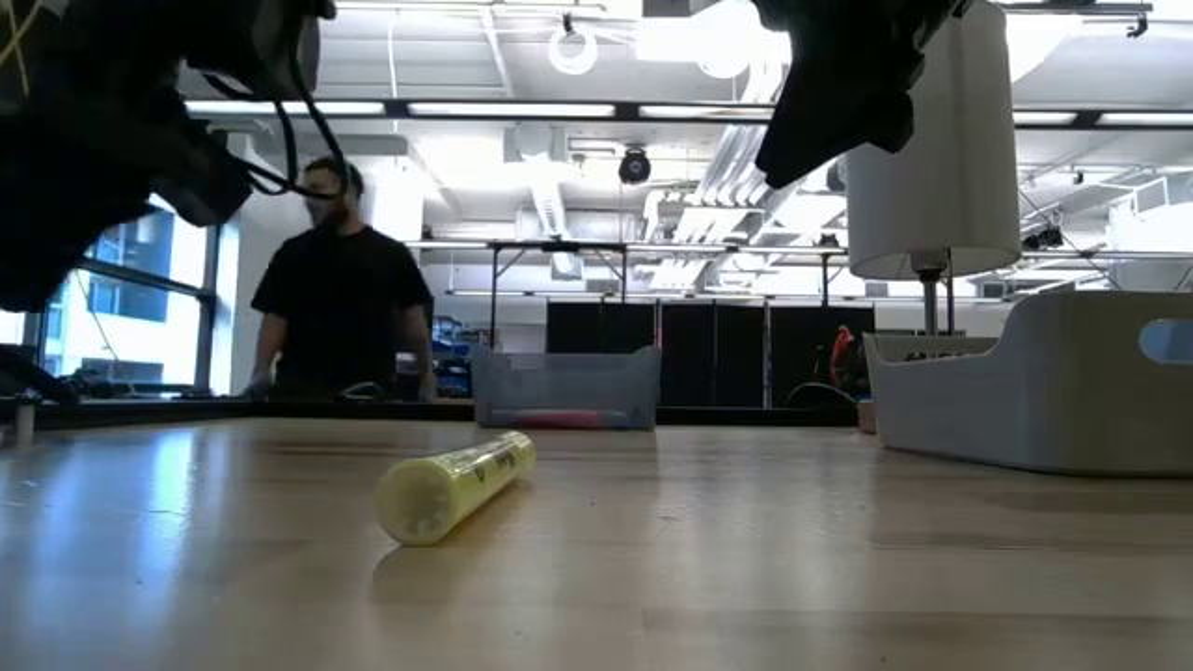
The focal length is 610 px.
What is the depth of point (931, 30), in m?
0.34
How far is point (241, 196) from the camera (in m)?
0.39
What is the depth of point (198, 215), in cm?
40.1
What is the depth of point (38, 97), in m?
0.31
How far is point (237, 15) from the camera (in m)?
0.32
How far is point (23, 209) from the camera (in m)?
0.30
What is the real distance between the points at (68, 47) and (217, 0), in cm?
8.0
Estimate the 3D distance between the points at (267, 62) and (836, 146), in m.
0.33
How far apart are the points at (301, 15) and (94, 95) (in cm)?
12.8
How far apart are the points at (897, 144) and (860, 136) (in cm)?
5.7
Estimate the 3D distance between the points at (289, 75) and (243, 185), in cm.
8.3
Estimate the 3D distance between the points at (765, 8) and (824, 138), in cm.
9.5
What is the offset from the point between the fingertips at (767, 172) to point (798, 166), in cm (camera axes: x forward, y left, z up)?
0.3, -2.0, 0.4
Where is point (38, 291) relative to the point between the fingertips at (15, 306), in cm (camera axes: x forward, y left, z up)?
-1.0, -2.1, 0.7
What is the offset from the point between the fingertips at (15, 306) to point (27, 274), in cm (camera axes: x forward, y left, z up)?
-1.5, -2.0, 1.5
